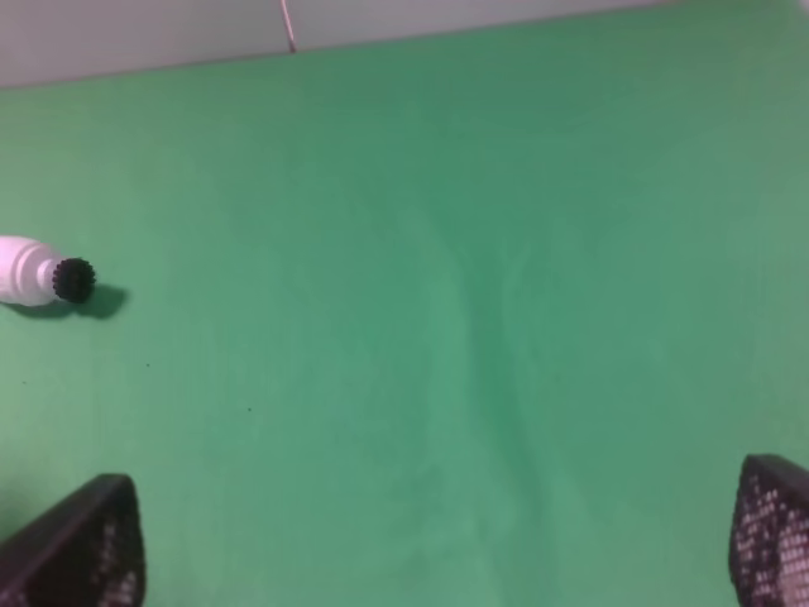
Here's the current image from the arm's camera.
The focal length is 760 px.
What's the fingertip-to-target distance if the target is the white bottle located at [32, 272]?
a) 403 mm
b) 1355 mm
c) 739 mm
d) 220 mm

a) 403 mm

